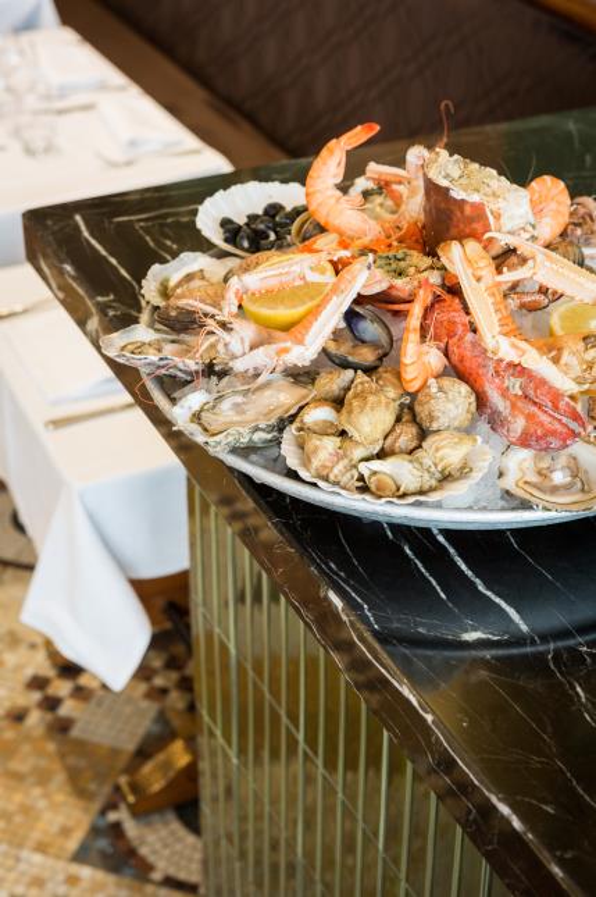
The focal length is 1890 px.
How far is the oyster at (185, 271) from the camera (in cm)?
146.4
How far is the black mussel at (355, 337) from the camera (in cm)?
132.4
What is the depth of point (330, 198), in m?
1.433
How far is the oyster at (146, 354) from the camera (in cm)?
132.9
